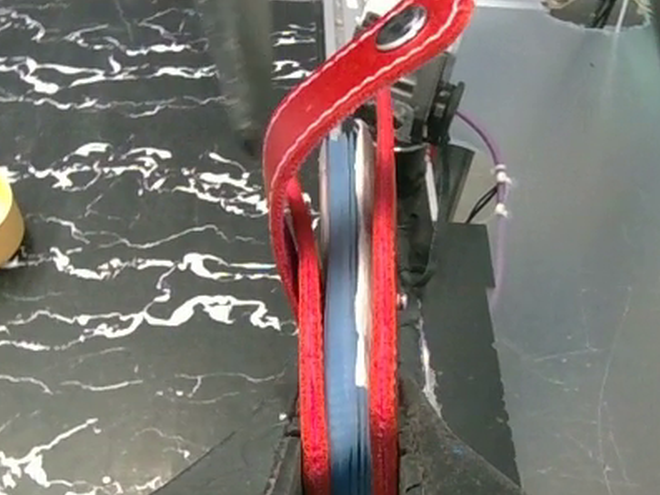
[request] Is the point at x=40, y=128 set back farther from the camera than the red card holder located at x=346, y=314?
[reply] Yes
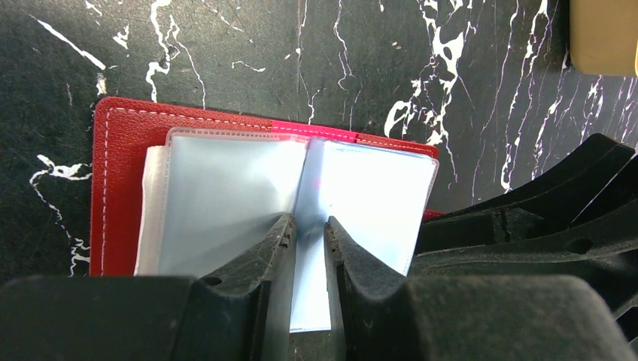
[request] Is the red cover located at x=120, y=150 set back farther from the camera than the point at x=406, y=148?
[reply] No
